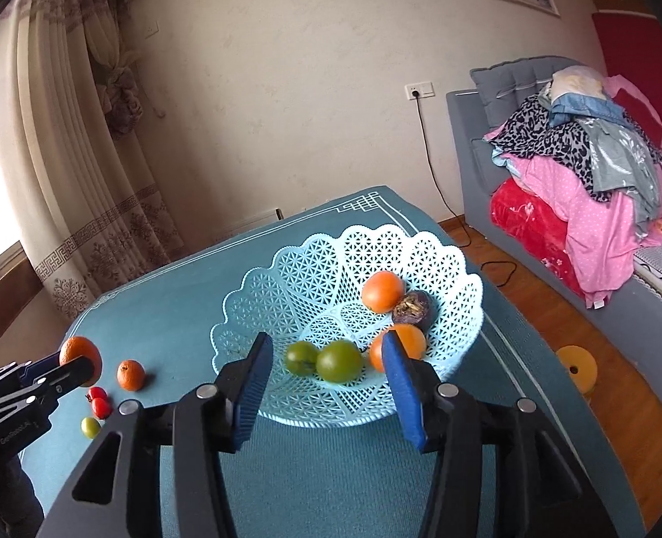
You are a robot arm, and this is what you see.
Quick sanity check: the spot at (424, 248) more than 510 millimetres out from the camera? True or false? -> False.
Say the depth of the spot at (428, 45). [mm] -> 1119
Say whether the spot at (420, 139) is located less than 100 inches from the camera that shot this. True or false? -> True.
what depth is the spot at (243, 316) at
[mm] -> 246
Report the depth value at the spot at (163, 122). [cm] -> 111.8
